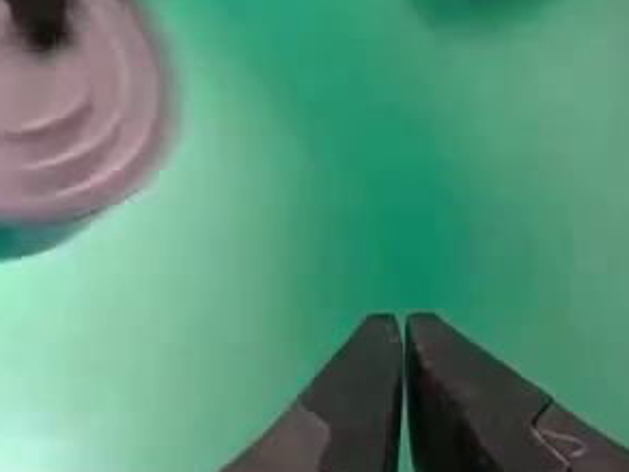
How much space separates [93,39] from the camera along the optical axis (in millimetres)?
183

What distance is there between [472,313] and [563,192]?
0.049 m

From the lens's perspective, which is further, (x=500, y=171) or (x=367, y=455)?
(x=500, y=171)

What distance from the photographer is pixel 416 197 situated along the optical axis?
9.90 inches

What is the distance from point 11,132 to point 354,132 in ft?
0.482

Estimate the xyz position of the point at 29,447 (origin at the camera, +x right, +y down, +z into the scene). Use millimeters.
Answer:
(-121, 89, 300)

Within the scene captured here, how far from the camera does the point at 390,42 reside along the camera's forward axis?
0.290 metres

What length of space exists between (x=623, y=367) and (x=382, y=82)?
0.483 ft

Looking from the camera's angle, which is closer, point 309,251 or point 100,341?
point 309,251

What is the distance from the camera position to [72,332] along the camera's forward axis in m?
0.318

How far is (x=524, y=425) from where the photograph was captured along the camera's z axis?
0.068 metres

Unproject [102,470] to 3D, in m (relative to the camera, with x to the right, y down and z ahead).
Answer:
(-0.082, 0.091, 0.274)

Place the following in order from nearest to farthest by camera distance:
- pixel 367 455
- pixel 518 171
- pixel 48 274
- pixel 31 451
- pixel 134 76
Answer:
pixel 367 455 → pixel 134 76 → pixel 518 171 → pixel 31 451 → pixel 48 274

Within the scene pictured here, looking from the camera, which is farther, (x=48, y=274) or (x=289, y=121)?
(x=48, y=274)

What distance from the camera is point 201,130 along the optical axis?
1.087 feet

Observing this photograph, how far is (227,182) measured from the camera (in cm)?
30.8

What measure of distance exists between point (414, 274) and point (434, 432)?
0.157m

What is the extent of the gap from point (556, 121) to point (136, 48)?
0.455ft

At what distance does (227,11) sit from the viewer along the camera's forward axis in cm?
36.2

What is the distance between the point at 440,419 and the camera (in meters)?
0.080

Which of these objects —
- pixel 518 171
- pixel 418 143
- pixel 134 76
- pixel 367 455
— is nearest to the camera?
pixel 367 455

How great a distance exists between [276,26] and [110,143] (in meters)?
0.179

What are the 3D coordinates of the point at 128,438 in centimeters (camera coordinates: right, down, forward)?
(-7.2, 7.8, 27.4)
